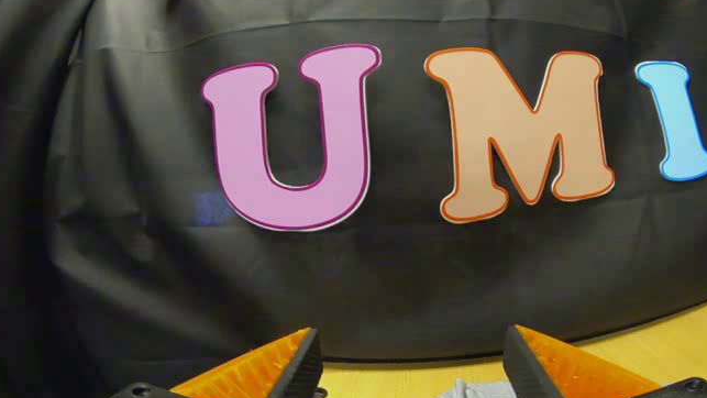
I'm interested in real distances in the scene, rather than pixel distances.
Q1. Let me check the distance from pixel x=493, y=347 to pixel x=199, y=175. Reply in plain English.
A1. Approximately 633 millimetres.

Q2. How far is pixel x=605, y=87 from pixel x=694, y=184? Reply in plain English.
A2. I get 314 millimetres.

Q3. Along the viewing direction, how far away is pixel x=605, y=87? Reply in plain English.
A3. 499 millimetres from the camera.

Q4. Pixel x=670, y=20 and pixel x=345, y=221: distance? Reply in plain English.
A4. My estimate is 917 millimetres.

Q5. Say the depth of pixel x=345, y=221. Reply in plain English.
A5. The depth is 560 millimetres.

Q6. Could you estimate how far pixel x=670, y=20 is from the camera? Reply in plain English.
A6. Its depth is about 471 millimetres.

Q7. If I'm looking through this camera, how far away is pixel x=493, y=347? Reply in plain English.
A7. Somewhere near 568 millimetres.

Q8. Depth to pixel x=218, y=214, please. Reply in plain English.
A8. Roughly 579 millimetres.

